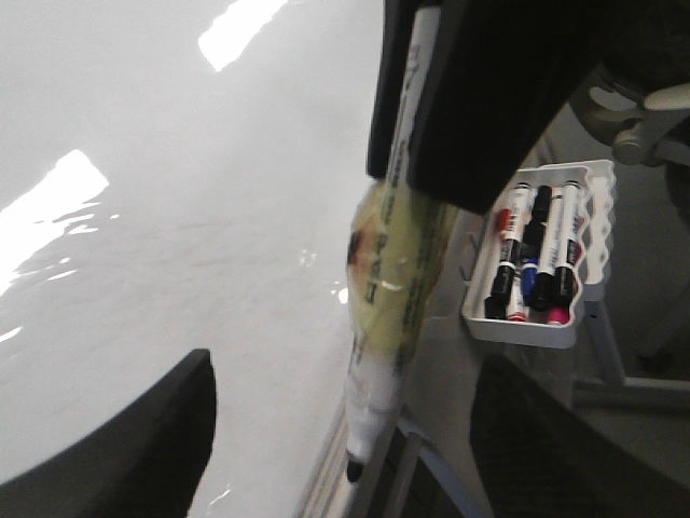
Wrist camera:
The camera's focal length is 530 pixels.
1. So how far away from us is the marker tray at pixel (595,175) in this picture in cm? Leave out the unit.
54.4
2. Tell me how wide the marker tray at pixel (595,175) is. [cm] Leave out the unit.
13.3
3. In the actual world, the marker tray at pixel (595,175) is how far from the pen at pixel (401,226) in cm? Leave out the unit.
48.8
